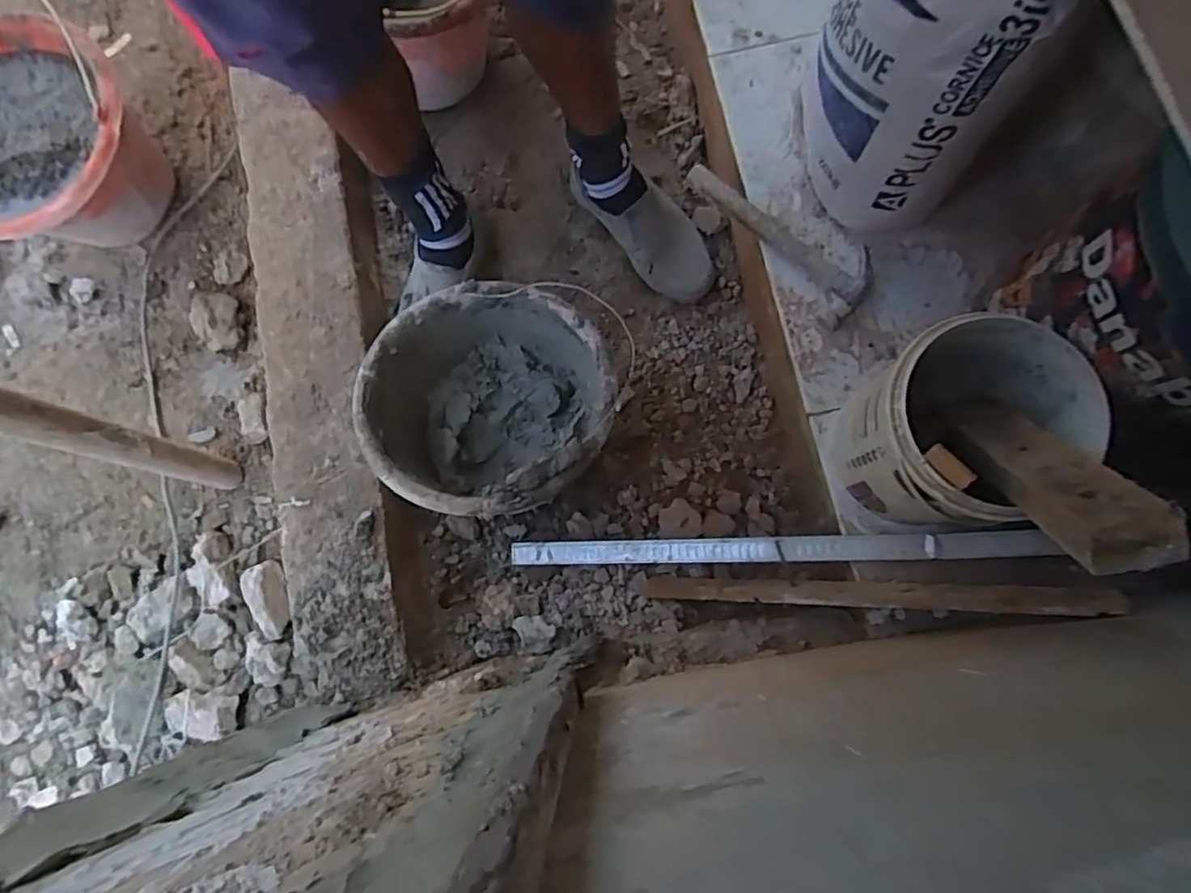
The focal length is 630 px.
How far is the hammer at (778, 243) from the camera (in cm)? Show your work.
Edge pixels: (690, 169), (867, 287)
Real size across the line of sight ≈ 26.2 cm
Apparent size = √((867 − 690)² + (287 − 169)²) = 213 px
Distance from the camera = focal length × real size ÷ apparent size = 630 × 26.2 ÷ 213 = 77.5 cm
